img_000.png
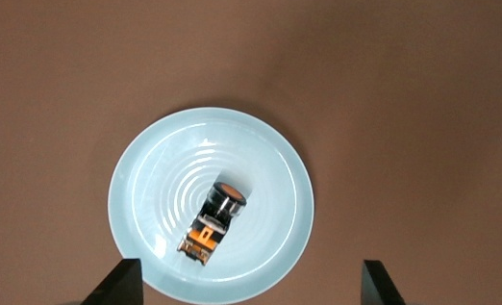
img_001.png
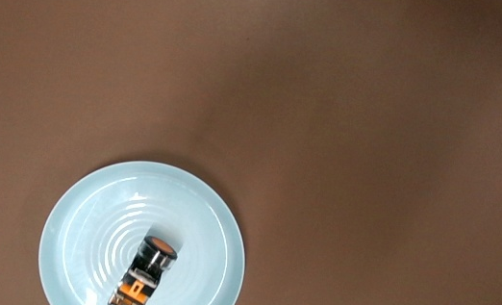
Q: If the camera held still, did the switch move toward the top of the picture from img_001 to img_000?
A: yes
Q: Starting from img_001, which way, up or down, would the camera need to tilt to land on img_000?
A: down
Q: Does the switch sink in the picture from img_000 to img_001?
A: yes
